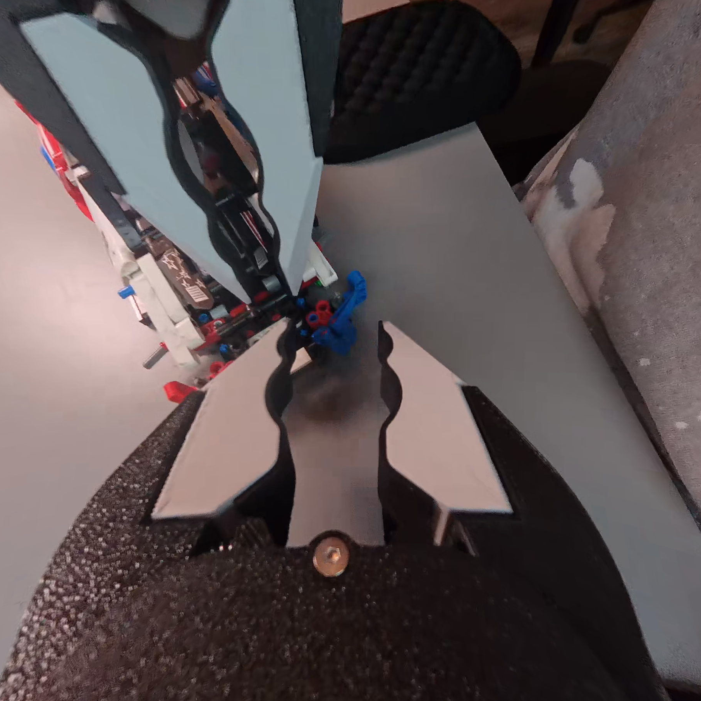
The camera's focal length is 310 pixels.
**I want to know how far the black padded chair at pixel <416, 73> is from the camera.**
It's about 228 millimeters away.

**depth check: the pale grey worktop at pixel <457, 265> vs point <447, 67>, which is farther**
That's point <447, 67>.

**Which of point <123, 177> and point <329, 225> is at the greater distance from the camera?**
Point <329, 225> is the more distant one.

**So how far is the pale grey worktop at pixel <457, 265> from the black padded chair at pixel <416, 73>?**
Around 150 millimeters.

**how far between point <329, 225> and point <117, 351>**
Just about 157 millimeters.

